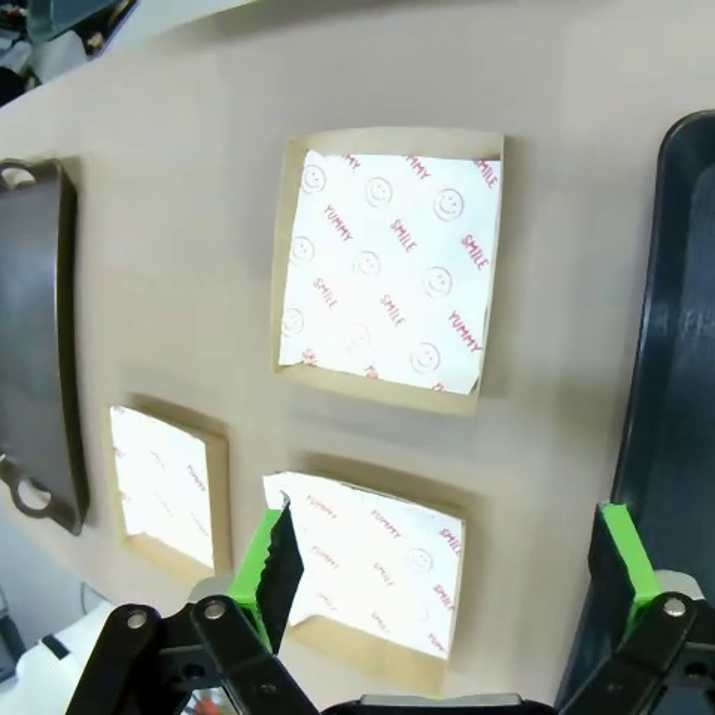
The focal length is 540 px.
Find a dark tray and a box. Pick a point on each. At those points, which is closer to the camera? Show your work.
Dark tray: pixel (20, 224), depth ≈ 46.7 cm
Box: pixel (383, 264), depth ≈ 31.4 cm
Depths: 31.4 < 46.7
Closer to the camera: box
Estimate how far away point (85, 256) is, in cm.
42.4
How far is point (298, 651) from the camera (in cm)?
40.3
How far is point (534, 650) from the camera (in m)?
0.321
